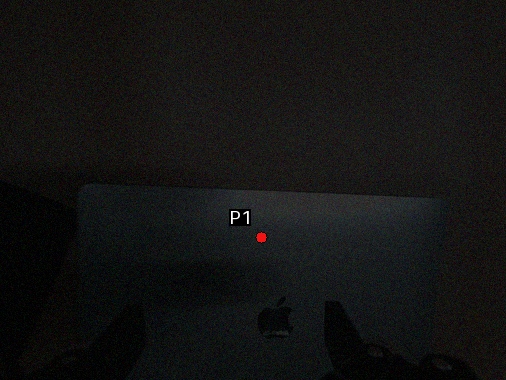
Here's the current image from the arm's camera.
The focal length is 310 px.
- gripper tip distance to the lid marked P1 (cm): 8.8
